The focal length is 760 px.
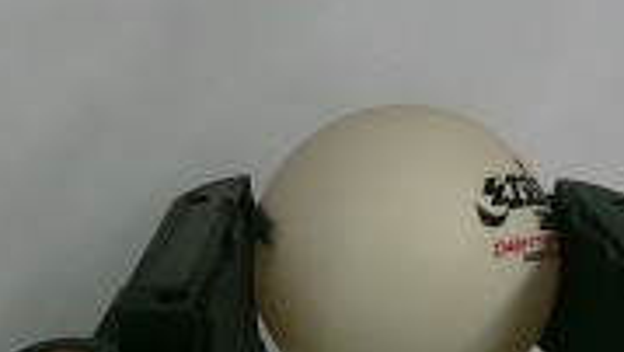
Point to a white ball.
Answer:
(406, 256)

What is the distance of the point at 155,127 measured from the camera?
0.617 feet

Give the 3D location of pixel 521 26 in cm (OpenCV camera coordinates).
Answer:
(5.6, -4.0, 20.2)

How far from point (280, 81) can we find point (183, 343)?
0.13 m

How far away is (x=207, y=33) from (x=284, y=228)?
0.11m

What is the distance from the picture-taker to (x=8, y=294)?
175mm

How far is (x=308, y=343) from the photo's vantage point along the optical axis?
0.297 ft

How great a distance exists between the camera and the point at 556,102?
0.646 feet

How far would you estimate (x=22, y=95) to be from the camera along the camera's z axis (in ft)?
0.62

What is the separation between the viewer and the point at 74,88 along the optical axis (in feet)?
0.62

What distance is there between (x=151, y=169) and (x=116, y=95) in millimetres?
21

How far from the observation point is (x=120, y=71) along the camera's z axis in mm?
191

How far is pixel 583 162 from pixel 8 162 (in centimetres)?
14.3

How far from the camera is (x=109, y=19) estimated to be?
195mm

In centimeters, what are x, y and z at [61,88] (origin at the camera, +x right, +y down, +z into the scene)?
(-6.2, -2.1, 18.9)
